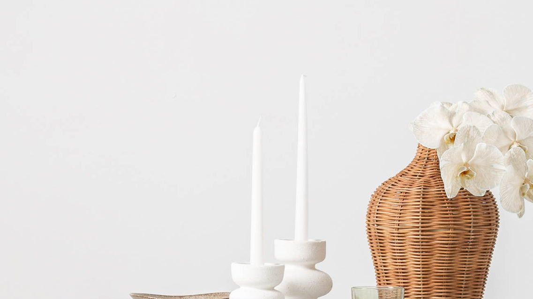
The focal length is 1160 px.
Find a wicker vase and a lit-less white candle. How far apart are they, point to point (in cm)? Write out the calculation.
Wicker vase: at (432, 247), depth ≈ 204.1 cm
Lit-less white candle: at (302, 169), depth ≈ 201.0 cm
Offset across the image ≈ 26.6 cm
Depth offset = 204.1 − 201.0 = 3.1 cm
Distance = √(offset across the image² + depth offset²) = √(26.6² + 3.1²) = 26.8 cm
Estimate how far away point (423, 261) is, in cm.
205.2
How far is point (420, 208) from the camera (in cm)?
203.9
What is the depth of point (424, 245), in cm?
204.3
